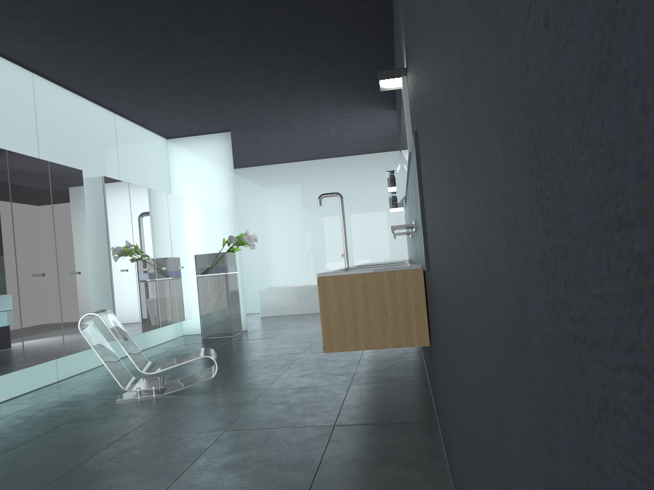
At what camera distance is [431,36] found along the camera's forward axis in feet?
5.75

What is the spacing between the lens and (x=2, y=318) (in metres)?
5.44

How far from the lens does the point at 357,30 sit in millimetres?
6530

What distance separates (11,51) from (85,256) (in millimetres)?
2427

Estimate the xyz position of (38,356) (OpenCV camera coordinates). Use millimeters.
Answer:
(-3014, 1040, 5905)

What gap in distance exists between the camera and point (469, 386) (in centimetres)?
156

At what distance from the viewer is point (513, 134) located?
0.72 meters

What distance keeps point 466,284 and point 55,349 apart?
5930mm

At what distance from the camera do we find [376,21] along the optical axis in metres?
6.31

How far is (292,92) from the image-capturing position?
8.66 meters

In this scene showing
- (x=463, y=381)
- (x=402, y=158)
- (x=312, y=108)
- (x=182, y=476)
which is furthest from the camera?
(x=312, y=108)

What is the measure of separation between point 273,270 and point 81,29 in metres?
9.11

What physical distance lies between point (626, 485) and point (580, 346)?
0.13 meters

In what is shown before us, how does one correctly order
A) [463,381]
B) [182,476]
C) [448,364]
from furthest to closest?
[182,476] → [448,364] → [463,381]

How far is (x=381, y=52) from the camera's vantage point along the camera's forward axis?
7.29 meters

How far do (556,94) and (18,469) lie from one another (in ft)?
13.5

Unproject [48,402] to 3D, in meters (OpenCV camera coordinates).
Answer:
(-2.78, 1.46, 5.66)

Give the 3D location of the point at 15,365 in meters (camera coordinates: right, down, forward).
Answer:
(-3.06, 1.06, 5.55)

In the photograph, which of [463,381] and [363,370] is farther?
[363,370]

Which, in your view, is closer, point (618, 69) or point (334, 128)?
point (618, 69)

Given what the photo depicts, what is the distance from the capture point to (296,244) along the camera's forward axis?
14413 mm

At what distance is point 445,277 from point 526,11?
1.52 metres

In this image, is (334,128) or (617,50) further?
(334,128)
